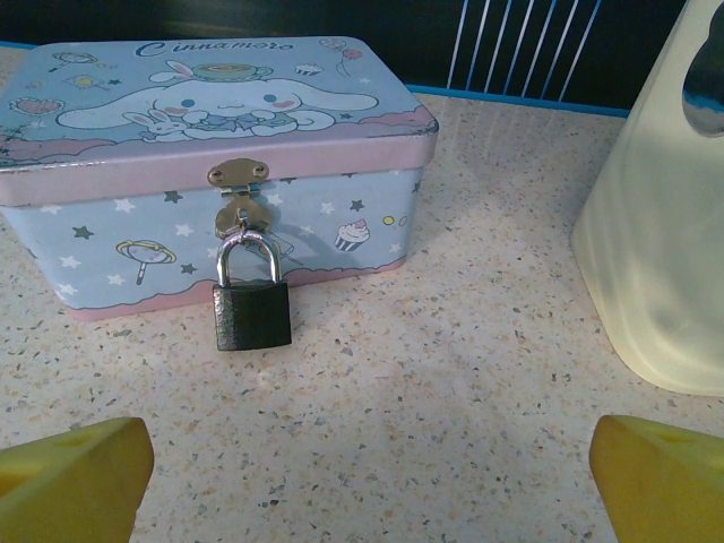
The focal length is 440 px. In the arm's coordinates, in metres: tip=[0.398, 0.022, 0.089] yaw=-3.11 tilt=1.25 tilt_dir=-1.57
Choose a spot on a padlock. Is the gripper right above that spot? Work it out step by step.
Padlock: pixel (250, 308)
Going straight down, the gripper lands: below the image
Error right in the image ≈ -0.045 m
Error up in the image ≈ 0.082 m
Image right, in the arm's axes = (cos(yaw), sin(yaw)) = (cos(-3.11), sin(-3.11)) = (-1.000, -0.032)
Image up, in the arm's axes = (-sin(yaw), cos(yaw)) = (0.032, -1.000)
Move = error right × image right + error up × image up = -0.045 × (-1.000, -0.032) + 0.082 × (0.032, -1.000) = (0.048, -0.081) m
New position = tip + move = (0.398, 0.022) + (0.048, -0.081) = (0.446, -0.059) m
Distance to move = √(0.048² + (-0.081)²) = 0.094 m
Lined up (within 0.02 m)? 0.094 ≥ 0.02, so no
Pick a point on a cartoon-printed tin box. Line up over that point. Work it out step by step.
Cartoon-printed tin box: pixel (121, 132)
Going straight down, the gripper lands: below the image
Error right in the image ≈ -0.092 m
Error up in the image ≈ 0.113 m
Image right, in the arm's axes = (cos(yaw), sin(yaw)) = (cos(-3.11), sin(-3.11)) = (-1.000, -0.032)
Image up, in the arm's axes = (-sin(yaw), cos(yaw)) = (0.032, -1.000)
Move = error right × image right + error up × image up = -0.092 × (-1.000, -0.032) + 0.113 × (0.032, -1.000) = (0.096, -0.110) m
New position = tip + move = (0.398, 0.022) + (0.096, -0.110) = (0.494, -0.088) m
Distance to move = √(0.096² + (-0.110)²) = 0.146 m
Lined up already (within 0.02 m)? 0.146 ≥ 0.02, so no
